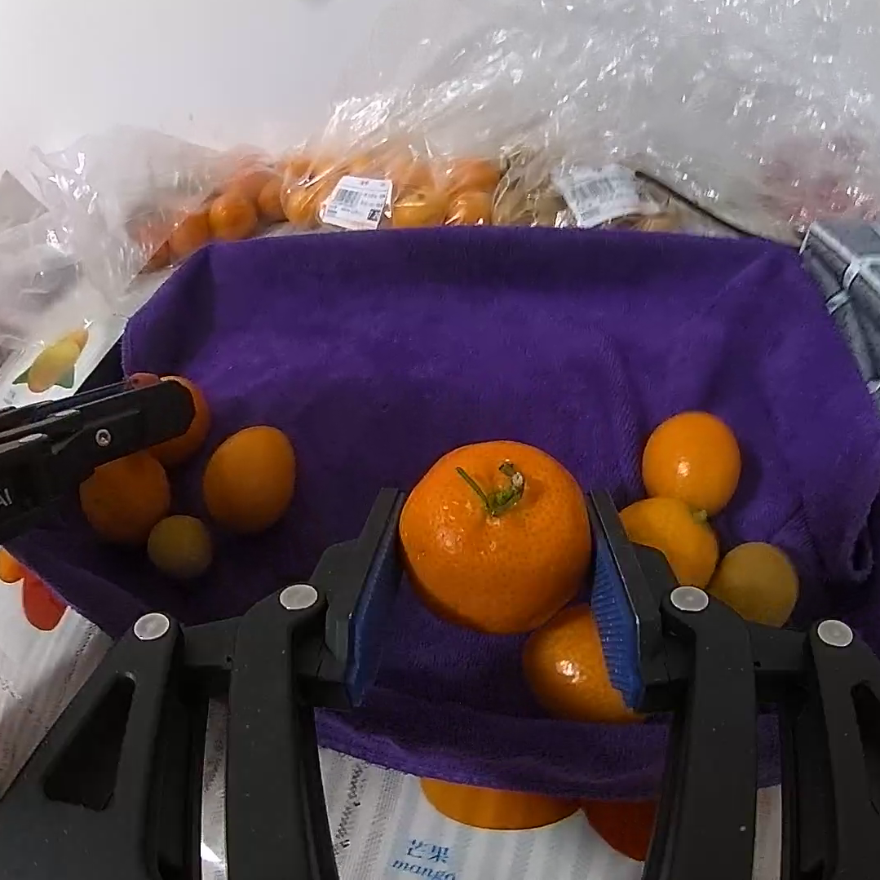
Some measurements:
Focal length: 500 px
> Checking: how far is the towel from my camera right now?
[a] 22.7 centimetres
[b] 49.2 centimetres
a
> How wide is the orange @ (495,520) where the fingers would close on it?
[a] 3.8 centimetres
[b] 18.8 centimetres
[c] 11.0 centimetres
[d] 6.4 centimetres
a
